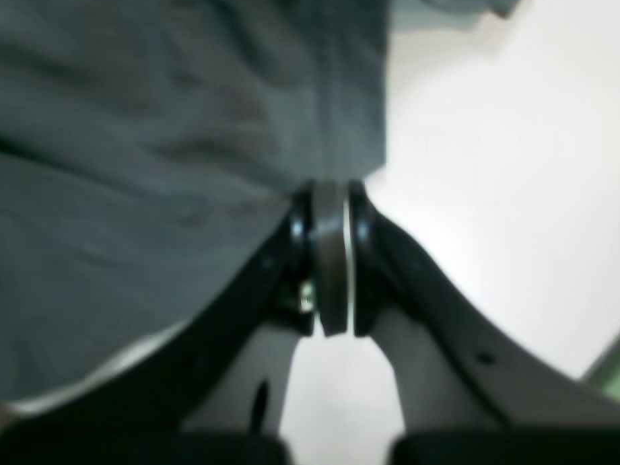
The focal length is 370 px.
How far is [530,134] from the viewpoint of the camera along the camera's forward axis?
0.557 feet

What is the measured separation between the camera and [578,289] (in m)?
0.209

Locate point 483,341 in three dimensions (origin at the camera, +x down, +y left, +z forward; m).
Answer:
(0.018, -0.029, 0.059)

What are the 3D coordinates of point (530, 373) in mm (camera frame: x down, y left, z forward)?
(21, -33, 52)

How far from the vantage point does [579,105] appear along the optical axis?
0.554ft

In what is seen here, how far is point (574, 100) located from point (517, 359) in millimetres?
170

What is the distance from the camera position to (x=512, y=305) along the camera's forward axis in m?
0.204

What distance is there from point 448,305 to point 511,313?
0.558 feet

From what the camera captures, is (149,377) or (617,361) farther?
(617,361)

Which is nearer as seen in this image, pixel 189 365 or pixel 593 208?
pixel 189 365

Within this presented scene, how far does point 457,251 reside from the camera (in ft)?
0.606

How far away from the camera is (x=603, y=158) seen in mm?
181

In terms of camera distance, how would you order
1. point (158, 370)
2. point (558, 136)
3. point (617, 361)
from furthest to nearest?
point (617, 361) → point (558, 136) → point (158, 370)

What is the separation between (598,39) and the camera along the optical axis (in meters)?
0.159

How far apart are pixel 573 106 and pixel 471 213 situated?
0.234ft

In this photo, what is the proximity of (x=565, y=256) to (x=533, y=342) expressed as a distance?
0.058m

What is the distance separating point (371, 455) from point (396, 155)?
186 millimetres

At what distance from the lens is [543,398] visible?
0.157 feet

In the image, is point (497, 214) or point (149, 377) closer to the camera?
point (149, 377)

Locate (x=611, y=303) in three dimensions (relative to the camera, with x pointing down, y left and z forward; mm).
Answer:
(46, -195, 219)

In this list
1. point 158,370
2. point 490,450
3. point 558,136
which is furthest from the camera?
point 558,136

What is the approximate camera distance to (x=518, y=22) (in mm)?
151
